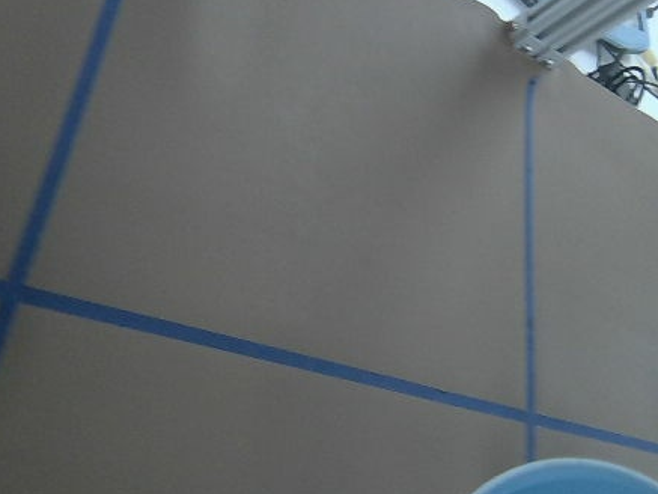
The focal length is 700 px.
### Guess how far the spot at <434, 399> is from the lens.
In this image, the depth of the spot at <434, 399> is roughly 515 millimetres.

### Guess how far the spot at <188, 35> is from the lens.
In this image, the depth of the spot at <188, 35> is roughly 493 millimetres.

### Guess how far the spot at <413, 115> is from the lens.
In this image, the depth of the spot at <413, 115> is roughly 594 millimetres.

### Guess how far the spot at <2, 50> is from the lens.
In this image, the depth of the spot at <2, 50> is roughly 418 millimetres.

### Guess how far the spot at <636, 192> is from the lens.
In this image, the depth of the spot at <636, 192> is roughly 758 millimetres.

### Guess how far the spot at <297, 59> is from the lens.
In this image, the depth of the spot at <297, 59> is roughly 541 millimetres.

